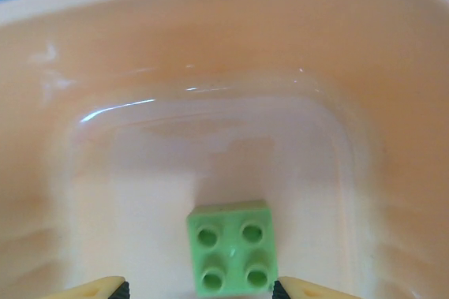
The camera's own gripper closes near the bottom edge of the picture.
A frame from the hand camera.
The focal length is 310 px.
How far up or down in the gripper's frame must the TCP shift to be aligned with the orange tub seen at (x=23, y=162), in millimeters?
It's 22 mm up in the gripper's frame.
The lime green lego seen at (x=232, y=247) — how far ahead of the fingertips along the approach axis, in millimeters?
21 mm ahead.
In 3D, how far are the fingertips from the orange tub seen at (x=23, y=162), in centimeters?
It measures 9.0 cm.
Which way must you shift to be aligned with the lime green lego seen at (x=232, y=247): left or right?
That's right.
